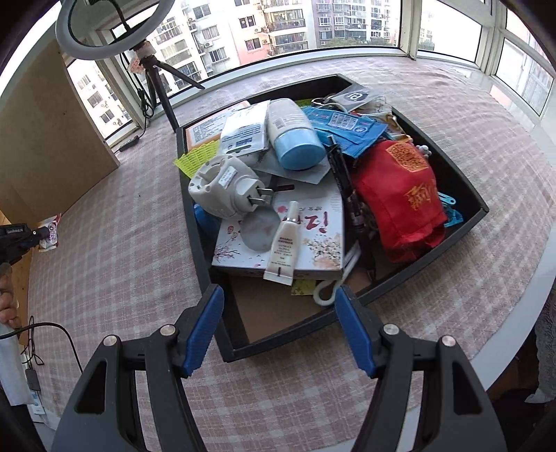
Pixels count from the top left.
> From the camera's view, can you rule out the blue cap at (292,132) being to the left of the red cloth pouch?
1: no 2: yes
1
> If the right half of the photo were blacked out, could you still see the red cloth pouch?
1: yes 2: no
2
